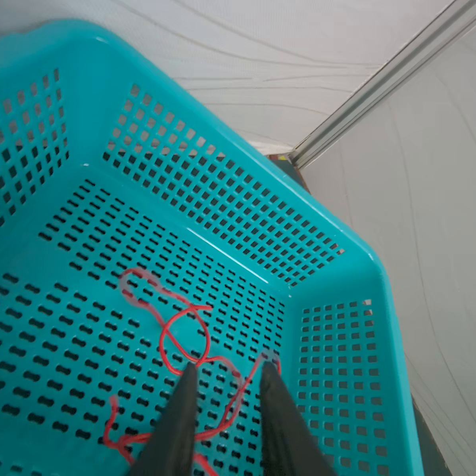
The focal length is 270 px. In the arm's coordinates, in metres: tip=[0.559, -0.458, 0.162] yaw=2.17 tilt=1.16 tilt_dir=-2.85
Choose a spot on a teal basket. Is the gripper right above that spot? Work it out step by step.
Teal basket: at (383, 289)
Where the gripper would land: (118, 402)
Gap right in the image ~ 0.213 m
Gap up in the image ~ 0.092 m
Image right, in the arm's axes = (cos(yaw), sin(yaw)) = (cos(2.17), sin(2.17)) = (-0.564, 0.826)
Image up, in the arm's axes = (-sin(yaw), cos(yaw)) = (-0.826, -0.564)
Move = gap right * image right + gap up * image up = 0.213 * (-0.564, 0.826) + 0.092 * (-0.826, -0.564) = (-0.196, 0.124) m
New position = tip + move = (0.559, -0.458) + (-0.196, 0.124) = (0.363, -0.334) m
Distance to move = sqrt((-0.196)**2 + 0.124**2) = 0.232 m
Lined up (within 0.02 m)? 0.232 >= 0.02, so no
